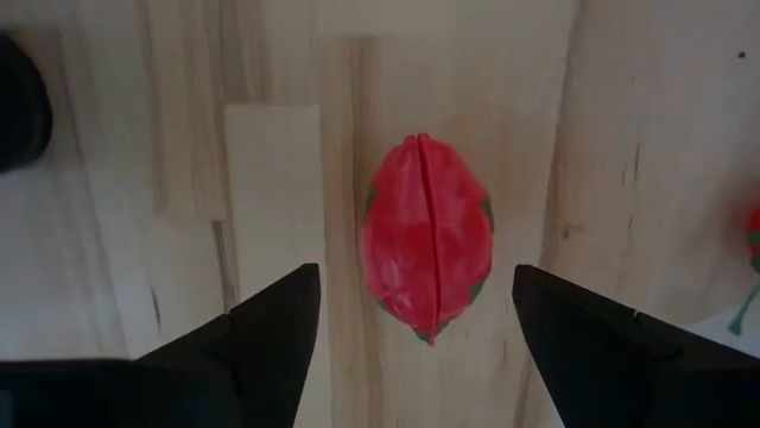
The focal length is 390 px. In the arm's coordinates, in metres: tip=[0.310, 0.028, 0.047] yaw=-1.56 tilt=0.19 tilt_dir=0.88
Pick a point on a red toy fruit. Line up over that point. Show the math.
Red toy fruit: pixel (426, 235)
Spot straight below the gripper: (419, 275)
Error right in the image ~ 0.002 m
Error up in the image ~ 0.012 m
Image right, in the arm's axes = (cos(yaw), sin(yaw)) = (cos(-1.56), sin(-1.56)) = (0.011, -1.000)
Image up, in the arm's axes = (-sin(yaw), cos(yaw)) = (1.000, 0.011)
Move = error right * image right + error up * image up = 0.002 * (0.011, -1.000) + 0.012 * (1.000, 0.011) = (0.012, -0.002) m
New position = tip + move = (0.310, 0.028) + (0.012, -0.002) = (0.322, 0.026) m
Length of the move = sqrt(0.012**2 + (-0.002)**2) = 0.012 m
Lined up before moving (within 0.02 m)? 0.012 < 0.02, so yes
